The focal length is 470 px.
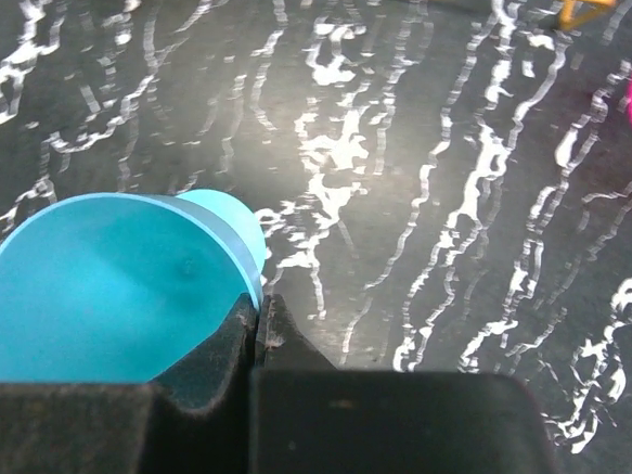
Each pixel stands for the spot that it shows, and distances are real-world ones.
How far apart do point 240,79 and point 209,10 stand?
0.05 metres

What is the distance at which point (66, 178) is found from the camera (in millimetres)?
304

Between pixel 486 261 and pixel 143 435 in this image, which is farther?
pixel 486 261

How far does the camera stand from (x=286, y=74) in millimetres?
316

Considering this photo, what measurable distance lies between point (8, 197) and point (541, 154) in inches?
14.70

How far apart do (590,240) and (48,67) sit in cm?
40.2

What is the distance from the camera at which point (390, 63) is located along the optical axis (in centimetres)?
32.6

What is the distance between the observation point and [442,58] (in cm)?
33.0

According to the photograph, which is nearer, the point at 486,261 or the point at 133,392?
the point at 133,392

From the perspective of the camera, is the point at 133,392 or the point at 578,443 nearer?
the point at 133,392

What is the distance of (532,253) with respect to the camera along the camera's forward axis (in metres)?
0.36

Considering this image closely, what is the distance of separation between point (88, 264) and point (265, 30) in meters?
0.22

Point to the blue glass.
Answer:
(108, 290)

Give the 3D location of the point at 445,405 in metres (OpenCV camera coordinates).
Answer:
(0.009, 0.012, 0.033)

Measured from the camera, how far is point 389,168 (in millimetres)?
336

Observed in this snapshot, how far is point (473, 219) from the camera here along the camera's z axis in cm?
35.0

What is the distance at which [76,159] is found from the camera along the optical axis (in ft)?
1.00

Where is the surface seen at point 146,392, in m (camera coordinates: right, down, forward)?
(-0.013, 0.012, 0.035)
